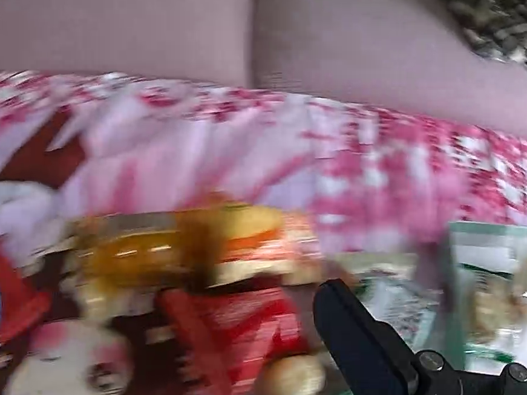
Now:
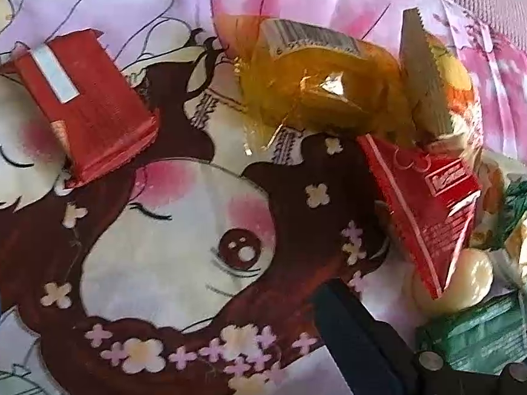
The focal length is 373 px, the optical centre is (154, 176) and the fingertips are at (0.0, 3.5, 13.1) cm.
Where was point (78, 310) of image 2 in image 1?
out of view
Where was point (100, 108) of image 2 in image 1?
[6, 294]
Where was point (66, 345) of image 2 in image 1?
out of view
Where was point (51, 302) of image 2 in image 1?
out of view
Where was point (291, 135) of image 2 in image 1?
[140, 294]
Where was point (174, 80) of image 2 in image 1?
[58, 265]
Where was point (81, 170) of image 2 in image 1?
out of view
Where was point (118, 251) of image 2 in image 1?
[24, 382]
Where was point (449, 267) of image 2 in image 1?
[237, 384]
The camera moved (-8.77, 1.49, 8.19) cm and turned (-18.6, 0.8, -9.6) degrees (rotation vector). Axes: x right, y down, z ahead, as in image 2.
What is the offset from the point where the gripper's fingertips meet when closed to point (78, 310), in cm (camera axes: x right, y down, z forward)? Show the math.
Same point in image 1: out of view, so can't triangulate
Estimated depth ≈ 14.5 cm
Right of the camera ≈ -3.2 cm
Down from the camera ≈ 5.5 cm
From the fingertips = (right, down, depth) - fingertips = (-3.2, 5.5, 14.5) - (0.0, 3.5, 13.1) = (-3.2, 2.0, 1.4) cm
Between the fingers? no
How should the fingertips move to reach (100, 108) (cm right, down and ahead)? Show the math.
Same point in image 1: (6, 294)
Lens distortion: too large to triangulate
Estimated depth ≈ 15.8 cm
Right of the camera = (x - centre x) × depth / focal length = (100 - 154) × 15.8 / 373 = -2.3 cm
Down from the camera = (y - centre y) × depth / focal length = (108 - 176) × 15.8 / 373 = -2.9 cm
From the fingertips = (right, down, depth) - fingertips = (-2.3, -2.9, 15.8) - (0.0, 3.5, 13.1) = (-2.3, -6.4, 2.7) cm
Between the fingers? no
